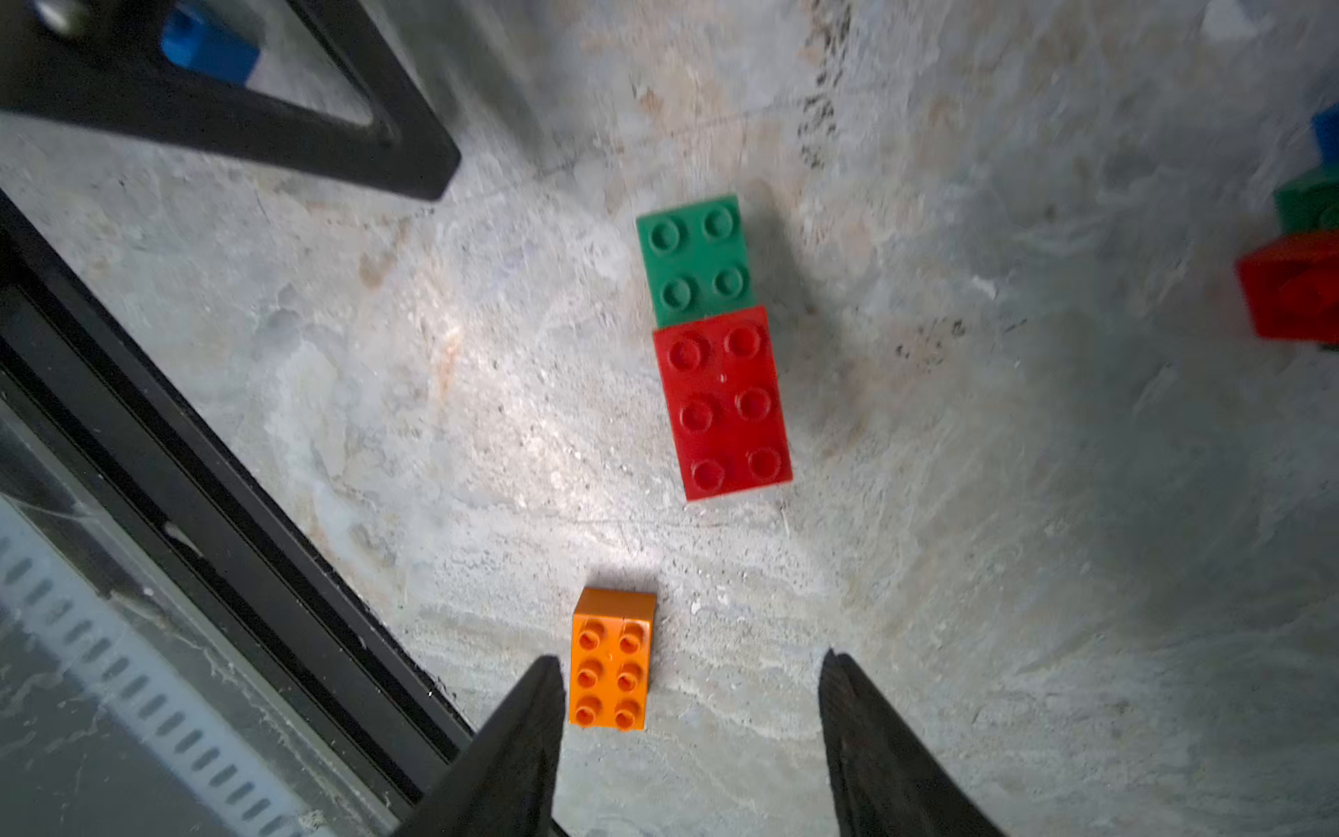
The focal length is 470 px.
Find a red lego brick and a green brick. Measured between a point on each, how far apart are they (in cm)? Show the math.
Red lego brick: at (713, 356), depth ~ 13.0 cm
Green brick: at (694, 254), depth ~ 14.3 cm
Gap in the image plane ~ 3.1 cm
Depth gap = 14.3 - 13.0 = 1.3 cm
Straight-line distance = sqrt(gap in the image plane**2 + depth gap**2) = sqrt(3.1**2 + 1.3**2) = 3.4 cm
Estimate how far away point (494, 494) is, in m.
0.20
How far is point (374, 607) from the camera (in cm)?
21.0
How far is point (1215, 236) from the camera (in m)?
0.18
